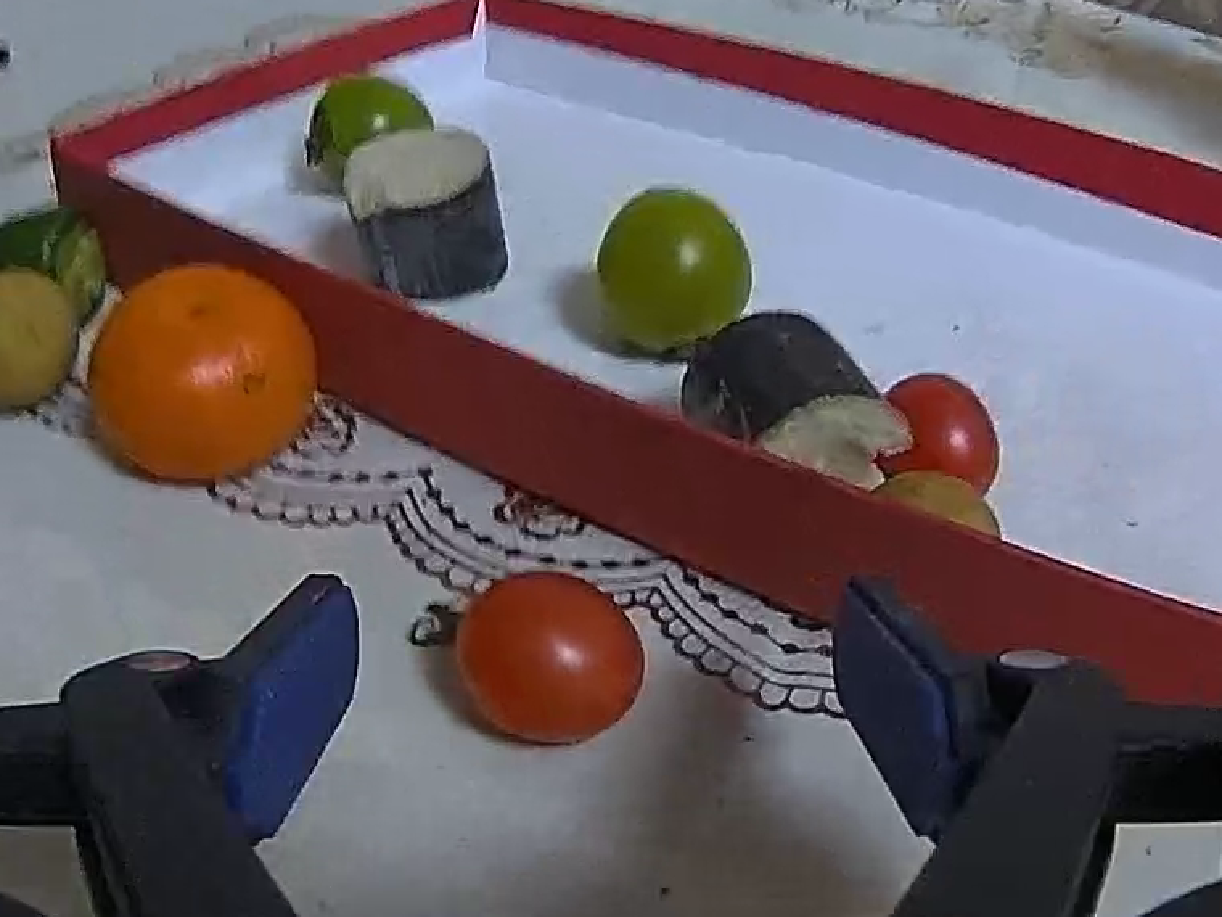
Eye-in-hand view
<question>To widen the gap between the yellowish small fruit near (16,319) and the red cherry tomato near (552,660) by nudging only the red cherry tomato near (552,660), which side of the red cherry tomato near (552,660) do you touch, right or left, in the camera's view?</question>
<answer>Left.</answer>
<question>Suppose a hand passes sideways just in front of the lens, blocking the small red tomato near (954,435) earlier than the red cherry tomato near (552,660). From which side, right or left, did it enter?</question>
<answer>Right.</answer>
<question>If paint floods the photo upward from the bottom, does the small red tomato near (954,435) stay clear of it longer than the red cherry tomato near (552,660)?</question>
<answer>Yes.</answer>
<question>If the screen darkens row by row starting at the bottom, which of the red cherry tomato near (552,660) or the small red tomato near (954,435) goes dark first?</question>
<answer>The red cherry tomato.</answer>
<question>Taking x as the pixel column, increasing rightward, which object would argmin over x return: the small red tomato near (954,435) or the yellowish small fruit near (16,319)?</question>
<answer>The yellowish small fruit.</answer>
